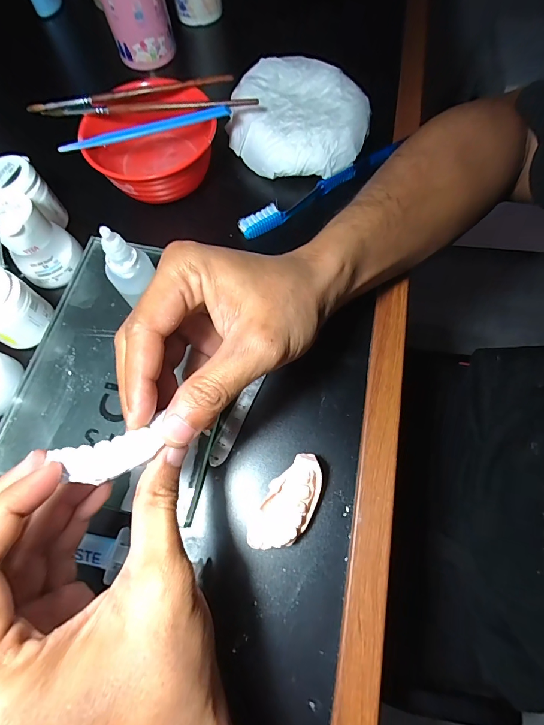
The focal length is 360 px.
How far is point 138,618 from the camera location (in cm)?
14.0

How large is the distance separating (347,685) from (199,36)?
0.62m

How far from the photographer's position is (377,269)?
0.24 metres

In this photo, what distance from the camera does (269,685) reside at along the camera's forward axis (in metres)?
0.21

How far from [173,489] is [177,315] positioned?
0.08 meters

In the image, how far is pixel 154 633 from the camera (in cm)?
13.9

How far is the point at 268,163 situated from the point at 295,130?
0.03 m

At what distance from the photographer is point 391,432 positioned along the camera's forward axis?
25.0cm

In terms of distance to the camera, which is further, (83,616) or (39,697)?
(83,616)

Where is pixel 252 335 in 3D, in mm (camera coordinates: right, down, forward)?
(-9, -13, 171)

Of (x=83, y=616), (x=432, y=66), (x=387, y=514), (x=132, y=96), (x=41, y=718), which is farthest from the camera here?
(x=432, y=66)

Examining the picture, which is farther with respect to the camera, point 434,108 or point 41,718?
point 434,108

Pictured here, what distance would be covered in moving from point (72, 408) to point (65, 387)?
0.02 m

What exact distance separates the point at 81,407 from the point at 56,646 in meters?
0.16

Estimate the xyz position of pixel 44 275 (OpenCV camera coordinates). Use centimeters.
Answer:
(-18.2, -7.0, 29.1)

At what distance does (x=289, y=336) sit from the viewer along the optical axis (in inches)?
7.13

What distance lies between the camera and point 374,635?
21.1 cm

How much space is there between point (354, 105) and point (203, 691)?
40.8 centimetres

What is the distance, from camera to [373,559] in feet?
0.73

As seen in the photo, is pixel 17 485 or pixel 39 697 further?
pixel 17 485

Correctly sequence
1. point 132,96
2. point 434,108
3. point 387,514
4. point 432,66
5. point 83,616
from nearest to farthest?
1. point 83,616
2. point 387,514
3. point 132,96
4. point 432,66
5. point 434,108

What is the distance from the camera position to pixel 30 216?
259 millimetres

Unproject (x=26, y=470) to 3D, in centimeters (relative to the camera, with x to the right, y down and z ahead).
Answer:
(-10.9, 4.8, 16.2)
